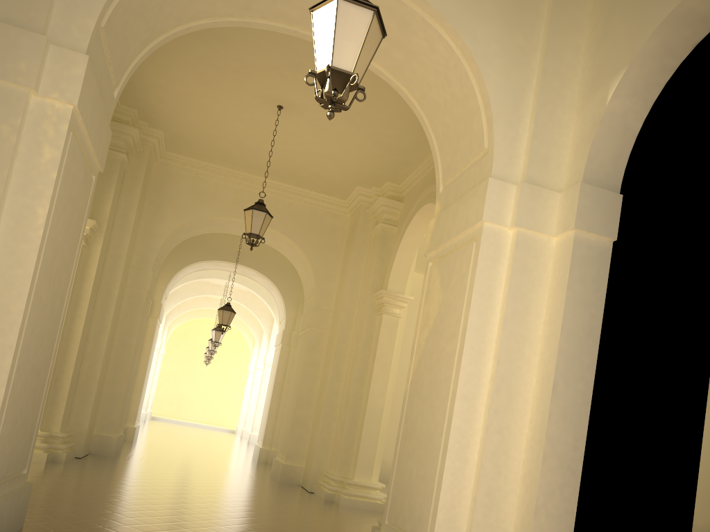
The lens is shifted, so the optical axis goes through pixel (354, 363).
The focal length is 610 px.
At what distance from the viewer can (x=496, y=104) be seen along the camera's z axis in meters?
5.76

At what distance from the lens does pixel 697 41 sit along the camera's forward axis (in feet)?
16.3

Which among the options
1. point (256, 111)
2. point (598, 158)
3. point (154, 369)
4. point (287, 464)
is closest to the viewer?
point (598, 158)

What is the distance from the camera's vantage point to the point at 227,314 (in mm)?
16054

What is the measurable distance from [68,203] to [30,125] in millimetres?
723

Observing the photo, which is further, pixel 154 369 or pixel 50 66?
pixel 154 369

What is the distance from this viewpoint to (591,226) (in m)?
5.43

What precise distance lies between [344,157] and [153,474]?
6999mm

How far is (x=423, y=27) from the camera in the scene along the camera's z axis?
594 centimetres

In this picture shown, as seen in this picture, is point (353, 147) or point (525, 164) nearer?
point (525, 164)

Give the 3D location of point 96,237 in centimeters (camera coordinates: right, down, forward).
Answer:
(-472, -230, 1109)

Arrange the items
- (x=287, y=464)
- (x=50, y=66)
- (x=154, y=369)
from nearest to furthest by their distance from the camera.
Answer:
(x=50, y=66)
(x=287, y=464)
(x=154, y=369)

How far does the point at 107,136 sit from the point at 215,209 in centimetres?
752

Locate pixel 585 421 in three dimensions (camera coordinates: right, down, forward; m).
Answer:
(2.04, 0.52, 5.36)

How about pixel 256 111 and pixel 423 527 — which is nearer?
pixel 423 527

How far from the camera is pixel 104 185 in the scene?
11181 mm

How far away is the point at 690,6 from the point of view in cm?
469

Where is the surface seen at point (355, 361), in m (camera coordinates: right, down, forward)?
(0.01, -0.03, 12.45)

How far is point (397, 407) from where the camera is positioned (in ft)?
62.4

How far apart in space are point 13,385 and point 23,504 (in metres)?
1.51

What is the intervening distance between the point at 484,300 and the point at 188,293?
22541 mm

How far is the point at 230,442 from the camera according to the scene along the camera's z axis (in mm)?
25050

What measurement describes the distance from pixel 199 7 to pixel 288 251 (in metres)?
8.65
